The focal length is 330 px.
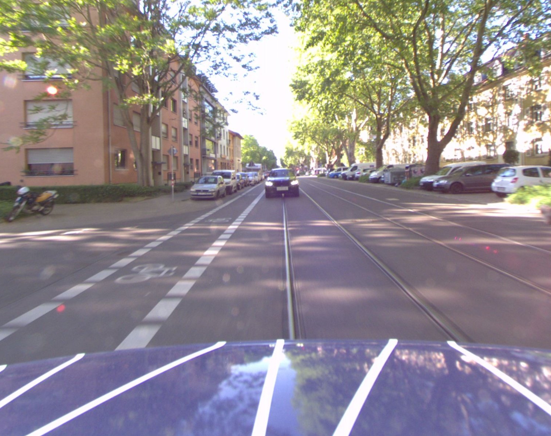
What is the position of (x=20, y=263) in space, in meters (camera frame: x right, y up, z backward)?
(-4.99, -0.86, -6.80)

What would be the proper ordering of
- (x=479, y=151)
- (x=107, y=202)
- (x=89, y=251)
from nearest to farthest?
1. (x=89, y=251)
2. (x=107, y=202)
3. (x=479, y=151)

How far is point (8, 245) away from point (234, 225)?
229 inches

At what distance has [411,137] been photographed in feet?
186

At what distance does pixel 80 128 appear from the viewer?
63.7ft

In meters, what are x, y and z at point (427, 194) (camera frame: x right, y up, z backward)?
(8.90, 1.40, -19.36)

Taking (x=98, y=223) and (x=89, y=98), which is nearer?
(x=98, y=223)

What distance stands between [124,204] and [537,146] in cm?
3395

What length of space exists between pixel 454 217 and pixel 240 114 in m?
18.5

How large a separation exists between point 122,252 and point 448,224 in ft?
27.4

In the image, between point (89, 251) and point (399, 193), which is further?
point (399, 193)

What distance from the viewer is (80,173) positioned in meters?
20.7

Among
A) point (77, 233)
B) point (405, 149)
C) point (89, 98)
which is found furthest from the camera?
point (405, 149)

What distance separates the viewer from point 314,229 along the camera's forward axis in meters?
9.16

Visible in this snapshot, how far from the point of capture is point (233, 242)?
808 centimetres

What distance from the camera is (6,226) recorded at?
12.1 meters

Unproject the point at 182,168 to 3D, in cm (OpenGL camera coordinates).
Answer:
(-970, 533, -3475)

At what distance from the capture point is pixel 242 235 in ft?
29.0

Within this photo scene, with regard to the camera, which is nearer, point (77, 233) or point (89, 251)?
point (89, 251)

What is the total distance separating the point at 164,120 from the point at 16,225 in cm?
1931

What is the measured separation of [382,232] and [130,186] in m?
16.1

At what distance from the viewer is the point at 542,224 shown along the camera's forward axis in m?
8.90

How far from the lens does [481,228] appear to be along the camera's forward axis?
28.1ft
